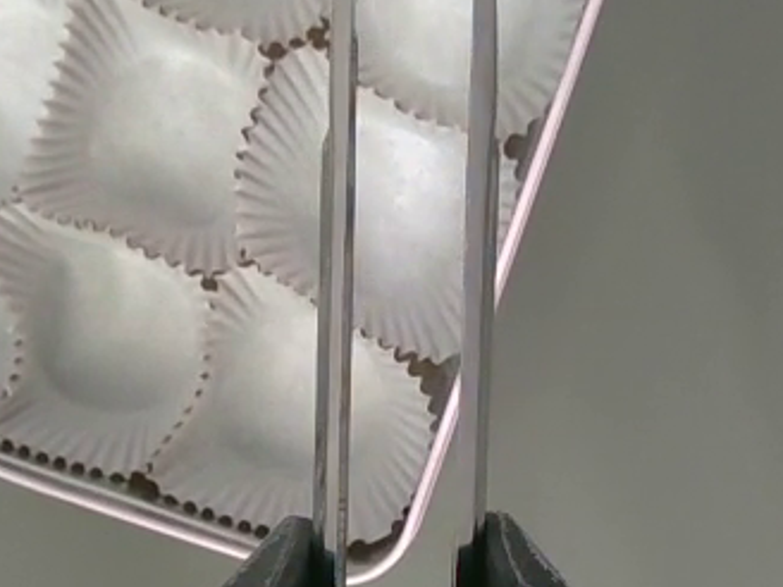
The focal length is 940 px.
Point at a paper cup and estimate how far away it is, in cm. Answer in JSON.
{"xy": [132, 158], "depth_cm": 24.1}
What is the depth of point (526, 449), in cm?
28.3
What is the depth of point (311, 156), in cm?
24.2
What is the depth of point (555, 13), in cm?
23.4
